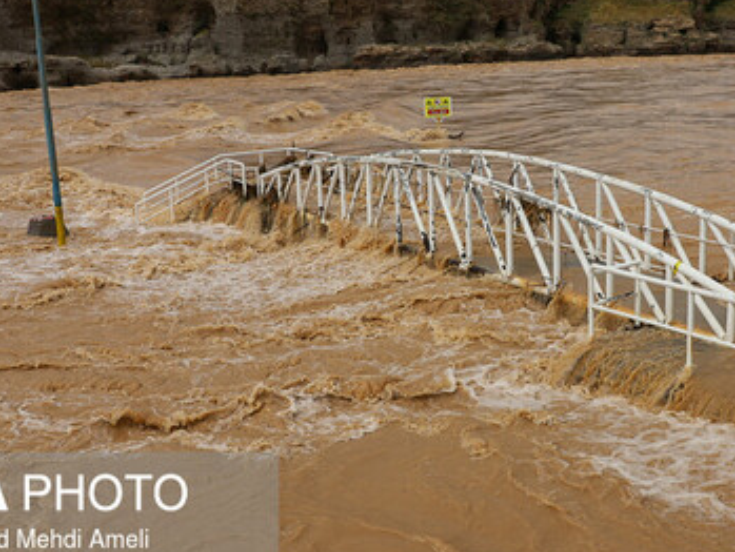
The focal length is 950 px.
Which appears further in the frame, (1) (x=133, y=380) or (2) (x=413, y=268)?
(2) (x=413, y=268)

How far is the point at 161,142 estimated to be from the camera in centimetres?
3851

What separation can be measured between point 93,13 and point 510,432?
196 feet

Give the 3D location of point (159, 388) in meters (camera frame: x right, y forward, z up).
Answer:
(-2.48, 11.86, -1.35)

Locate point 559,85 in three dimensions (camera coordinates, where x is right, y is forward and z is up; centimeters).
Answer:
(1067, 5183, 1065)

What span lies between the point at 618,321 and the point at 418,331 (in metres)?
2.90

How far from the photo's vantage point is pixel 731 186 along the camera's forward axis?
76.6 ft

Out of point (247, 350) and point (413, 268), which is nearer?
point (247, 350)

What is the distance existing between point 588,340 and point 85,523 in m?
5.70

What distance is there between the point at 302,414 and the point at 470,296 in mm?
4207

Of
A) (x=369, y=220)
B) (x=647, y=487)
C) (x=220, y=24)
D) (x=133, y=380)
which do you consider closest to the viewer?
(x=647, y=487)

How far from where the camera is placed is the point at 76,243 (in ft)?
71.3

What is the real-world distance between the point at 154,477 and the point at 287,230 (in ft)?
36.3

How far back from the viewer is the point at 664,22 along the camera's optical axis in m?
73.2

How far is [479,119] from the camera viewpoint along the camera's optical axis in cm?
4000

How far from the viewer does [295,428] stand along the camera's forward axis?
1032 cm

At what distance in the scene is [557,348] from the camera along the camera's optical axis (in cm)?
1165

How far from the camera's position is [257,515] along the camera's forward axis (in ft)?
27.7

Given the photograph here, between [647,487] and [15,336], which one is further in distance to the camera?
[15,336]

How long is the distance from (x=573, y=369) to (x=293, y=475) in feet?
11.4

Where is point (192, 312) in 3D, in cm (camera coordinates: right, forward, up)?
(-270, 1530, -57)

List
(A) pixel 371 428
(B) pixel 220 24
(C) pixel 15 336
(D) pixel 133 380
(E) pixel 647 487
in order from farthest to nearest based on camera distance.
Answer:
(B) pixel 220 24
(C) pixel 15 336
(D) pixel 133 380
(A) pixel 371 428
(E) pixel 647 487

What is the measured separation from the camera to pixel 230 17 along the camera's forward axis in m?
65.4
